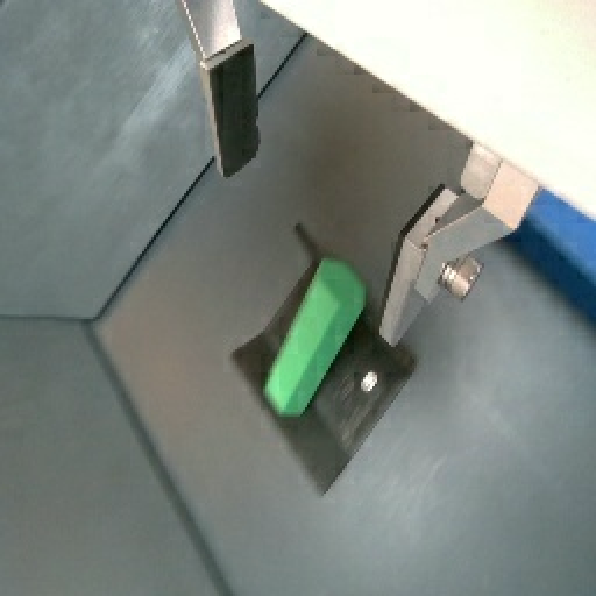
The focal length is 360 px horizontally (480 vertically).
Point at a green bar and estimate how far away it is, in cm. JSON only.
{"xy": [334, 301], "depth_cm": 25.0}
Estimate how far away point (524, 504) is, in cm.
27.9
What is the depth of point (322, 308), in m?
0.257
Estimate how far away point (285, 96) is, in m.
0.398
